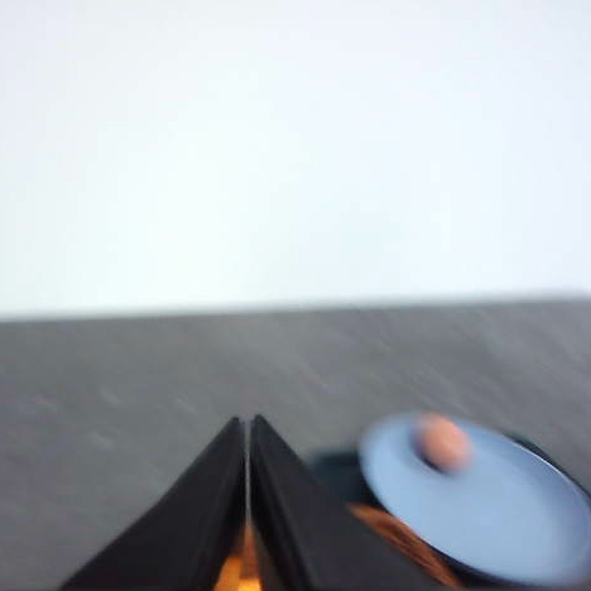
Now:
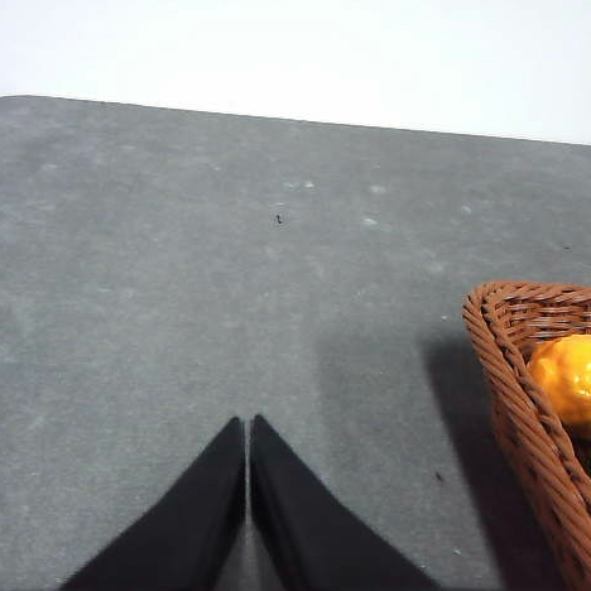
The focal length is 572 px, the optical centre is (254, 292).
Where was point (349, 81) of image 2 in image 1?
[72, 272]
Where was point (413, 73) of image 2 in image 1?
[129, 261]
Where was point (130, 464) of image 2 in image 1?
out of view
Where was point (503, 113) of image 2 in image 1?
[209, 282]
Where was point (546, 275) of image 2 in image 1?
hidden
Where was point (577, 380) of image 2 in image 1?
out of view
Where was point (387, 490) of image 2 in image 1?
out of view
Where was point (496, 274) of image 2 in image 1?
hidden
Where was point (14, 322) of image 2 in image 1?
out of view
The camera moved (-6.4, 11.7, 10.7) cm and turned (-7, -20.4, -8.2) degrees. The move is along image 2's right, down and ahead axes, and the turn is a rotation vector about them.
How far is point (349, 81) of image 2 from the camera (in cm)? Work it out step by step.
In image 1: (72, 272)
Lens distortion: small
Without the rotation = (72, 272) rotated by (7, 20.4, 8.2) degrees = (290, 193)
Disparity in y = 193 − 81 = 112 px
Pixels from centre = 193 − 292 = -99 px
Depth = (focal length × move down − pixels from centre × move ahead) / disparity = (572 × 11.7 − (-99) × 10.7) / 112 = (6692.4 − (-1059.3)) / 112 = 7751.7 / 112 = 69.2 cm
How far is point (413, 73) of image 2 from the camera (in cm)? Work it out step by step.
In image 1: (129, 261)
Lens distortion: small
Without the rotation = (129, 261) rotated by (7, 20.4, 8.2) degrees = (345, 187)
Disparity in y = 187 − 73 = 114 px
Pixels from centre = 187 − 292 = -105 px
Depth = (focal length × move down − pixels from centre × move ahead) / disparity = (572 × 11.7 − (-105) × 10.7) / 114 = (6692.4 − (-1123.5)) / 114 = 7815.9 / 114 = 68.6 cm
